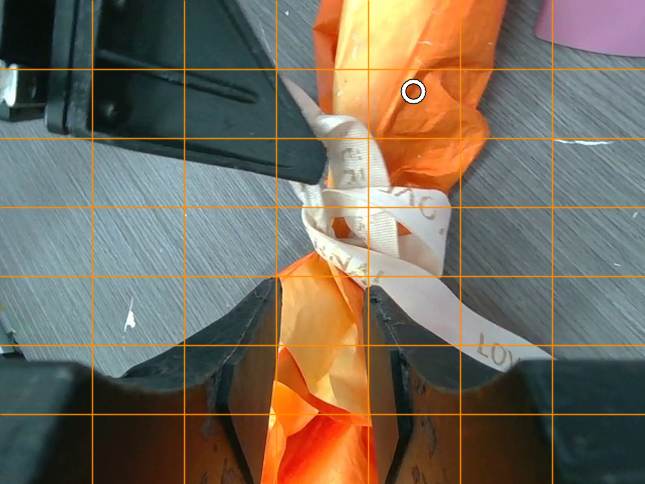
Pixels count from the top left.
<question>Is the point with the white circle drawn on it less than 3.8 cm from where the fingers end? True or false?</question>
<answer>False.</answer>
